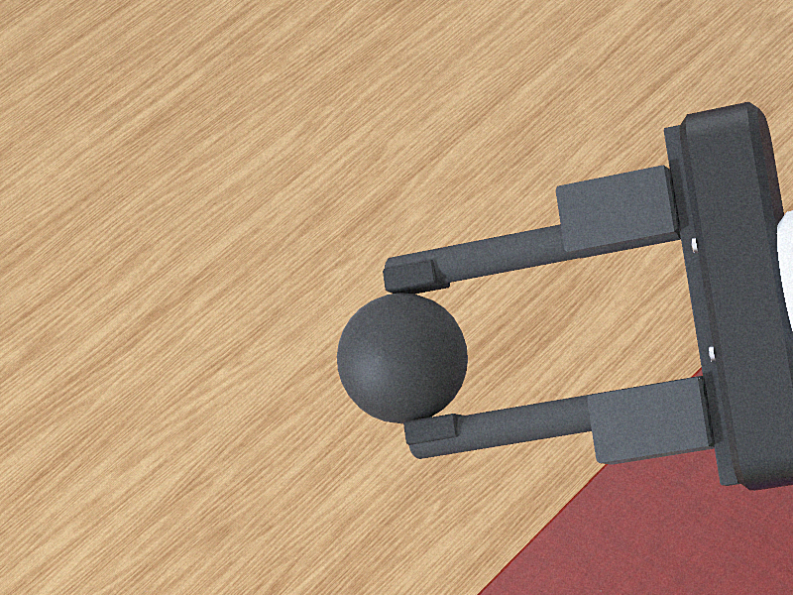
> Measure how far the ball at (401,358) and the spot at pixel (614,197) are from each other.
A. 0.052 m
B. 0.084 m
B.
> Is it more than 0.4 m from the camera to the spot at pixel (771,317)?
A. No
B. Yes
B.
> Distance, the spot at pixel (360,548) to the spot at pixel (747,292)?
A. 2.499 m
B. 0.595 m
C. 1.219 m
C.
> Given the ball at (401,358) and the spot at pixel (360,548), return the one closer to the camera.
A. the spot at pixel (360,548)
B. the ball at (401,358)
B.
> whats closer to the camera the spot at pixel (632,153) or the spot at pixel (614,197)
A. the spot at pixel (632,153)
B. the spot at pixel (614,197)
B.
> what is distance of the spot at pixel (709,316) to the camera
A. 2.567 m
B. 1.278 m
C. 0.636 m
C.
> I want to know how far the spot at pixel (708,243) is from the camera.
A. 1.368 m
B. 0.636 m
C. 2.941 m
B.
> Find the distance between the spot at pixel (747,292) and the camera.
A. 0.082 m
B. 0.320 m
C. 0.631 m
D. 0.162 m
C.
